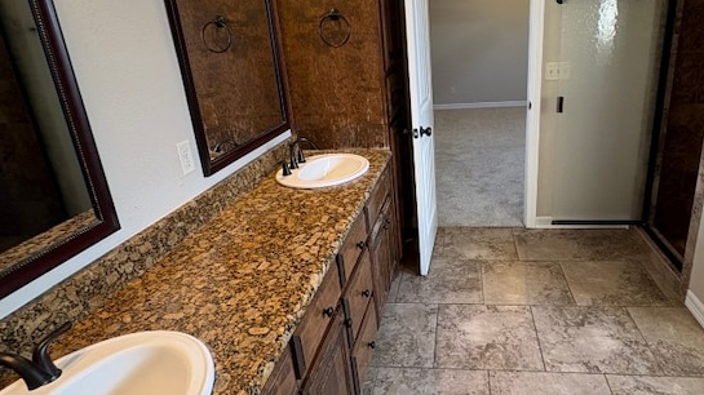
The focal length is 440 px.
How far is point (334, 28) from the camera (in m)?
2.242
